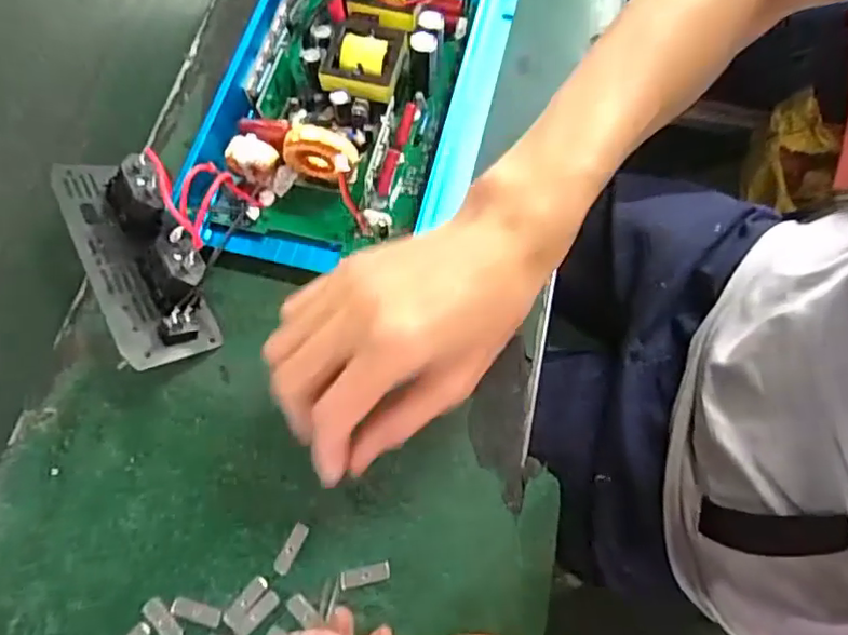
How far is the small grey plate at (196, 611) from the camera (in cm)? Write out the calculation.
Edge pixels: (171, 605), (221, 619)
Actual size: about 2.7 cm
Apparent size = sqrt((221 - 171)^2 + (619 - 605)^2) = 52 px
Focal length: about 620 px
Distance = focal length * actual size / apparent size = 620 * 2.7 / 52 = 32.2 cm
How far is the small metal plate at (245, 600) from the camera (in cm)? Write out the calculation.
Edge pixels: (263, 577), (226, 625)
Actual size: about 3.2 cm
Apparent size = sqrt((263 - 226)^2 + (625 - 577)^2) = 61 px
Distance = focal length * actual size / apparent size = 620 * 3.2 / 61 = 32.5 cm
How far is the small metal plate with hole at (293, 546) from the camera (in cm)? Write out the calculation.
Edge pixels: (304, 524), (276, 574)
Actual size: about 3.1 cm
Apparent size = sqrt((304 - 276)^2 + (574 - 524)^2) = 57 px
Distance = focal length * actual size / apparent size = 620 * 3.1 / 57 = 33.7 cm
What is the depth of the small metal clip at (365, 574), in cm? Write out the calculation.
Edge pixels: (339, 582), (390, 569)
Actual size: about 2.7 cm
Apparent size = sqrt((390 - 339)^2 + (582 - 569)^2) = 53 px
Distance = focal length * actual size / apparent size = 620 * 2.7 / 53 = 31.6 cm
